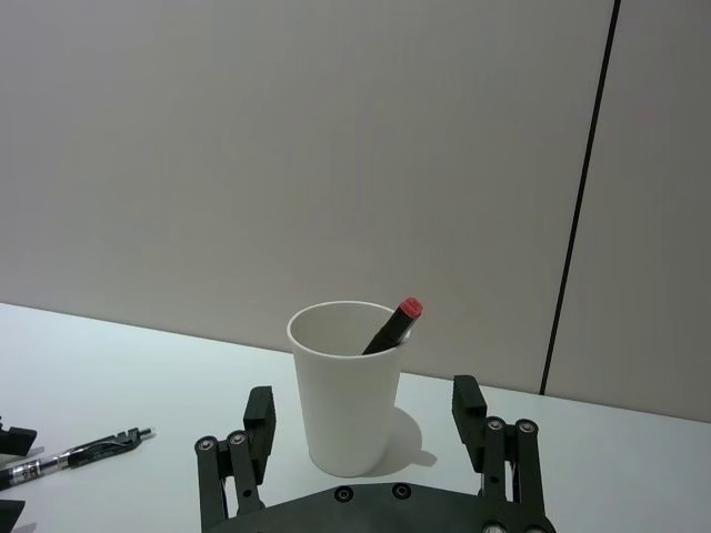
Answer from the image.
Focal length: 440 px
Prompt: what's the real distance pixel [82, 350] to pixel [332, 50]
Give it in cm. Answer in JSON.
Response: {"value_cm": 41}

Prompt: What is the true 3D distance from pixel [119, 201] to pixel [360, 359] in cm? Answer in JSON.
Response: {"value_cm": 36}

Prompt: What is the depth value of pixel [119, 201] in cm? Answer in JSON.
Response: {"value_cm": 48}

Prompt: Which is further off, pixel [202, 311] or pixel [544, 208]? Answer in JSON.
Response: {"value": "pixel [202, 311]"}

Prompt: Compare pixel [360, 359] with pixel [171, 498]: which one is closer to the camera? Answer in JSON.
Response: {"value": "pixel [360, 359]"}

